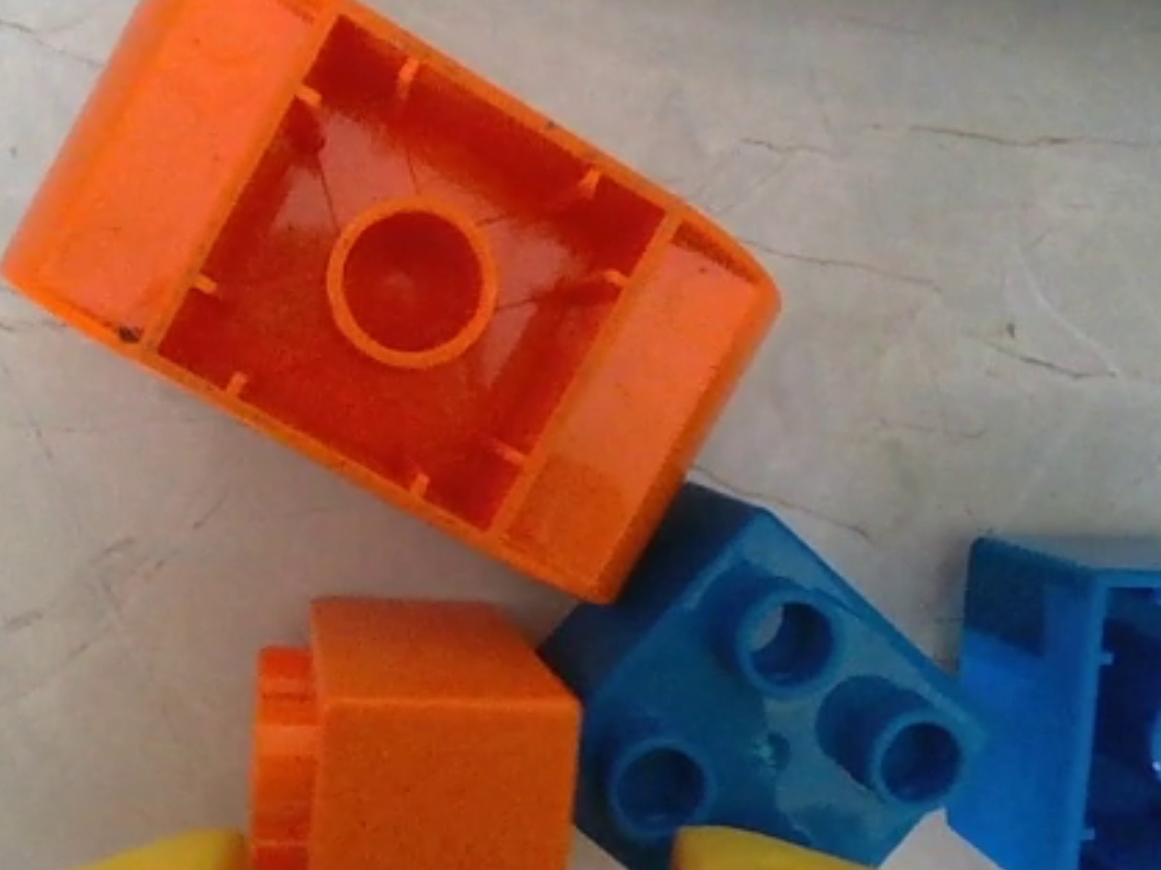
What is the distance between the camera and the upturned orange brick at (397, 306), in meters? 0.088 m
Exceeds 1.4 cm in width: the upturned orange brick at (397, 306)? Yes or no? yes
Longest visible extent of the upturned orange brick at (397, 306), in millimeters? 56 mm
